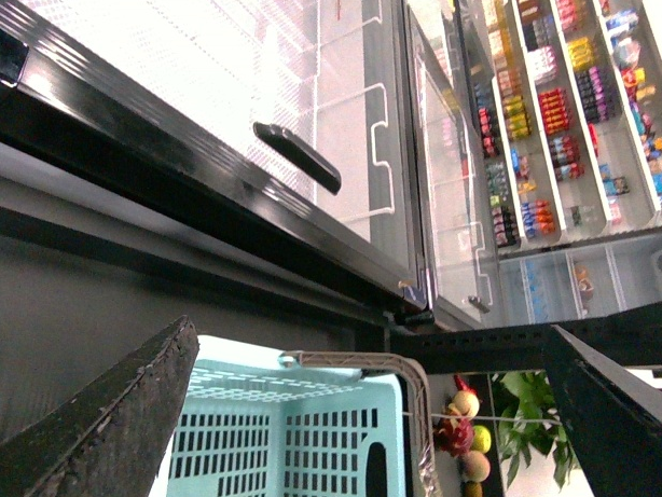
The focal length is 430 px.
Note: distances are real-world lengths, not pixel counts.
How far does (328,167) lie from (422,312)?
0.435 meters

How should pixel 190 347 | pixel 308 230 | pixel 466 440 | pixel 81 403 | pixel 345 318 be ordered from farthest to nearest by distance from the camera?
pixel 466 440 → pixel 345 318 → pixel 308 230 → pixel 190 347 → pixel 81 403

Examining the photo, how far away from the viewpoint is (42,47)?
0.980ft

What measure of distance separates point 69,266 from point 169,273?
0.108 metres

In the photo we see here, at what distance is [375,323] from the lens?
86.6 cm

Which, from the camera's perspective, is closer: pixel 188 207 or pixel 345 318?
pixel 188 207

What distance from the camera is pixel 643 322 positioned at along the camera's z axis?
0.631m

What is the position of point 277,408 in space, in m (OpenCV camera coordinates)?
(-0.082, 0.245, 0.656)

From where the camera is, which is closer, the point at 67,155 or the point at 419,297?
the point at 67,155

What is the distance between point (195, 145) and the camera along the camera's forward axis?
41.0 centimetres

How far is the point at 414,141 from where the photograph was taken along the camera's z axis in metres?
1.017

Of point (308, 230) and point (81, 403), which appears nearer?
point (81, 403)

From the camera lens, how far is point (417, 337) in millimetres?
880

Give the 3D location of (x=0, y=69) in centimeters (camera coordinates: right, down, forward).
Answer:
(-21.8, -11.8, 28.0)

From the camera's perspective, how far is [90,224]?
0.408m

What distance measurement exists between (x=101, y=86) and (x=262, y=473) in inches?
21.00

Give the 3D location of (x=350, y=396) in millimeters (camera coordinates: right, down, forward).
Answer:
(28, 211, 610)

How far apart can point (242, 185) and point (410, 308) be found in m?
0.513

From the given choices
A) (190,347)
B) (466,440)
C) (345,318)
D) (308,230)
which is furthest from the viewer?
(466,440)

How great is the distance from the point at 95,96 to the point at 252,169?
0.178 meters

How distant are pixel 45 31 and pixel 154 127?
99 mm

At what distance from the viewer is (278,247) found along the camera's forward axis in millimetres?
551

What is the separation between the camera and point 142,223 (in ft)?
1.493
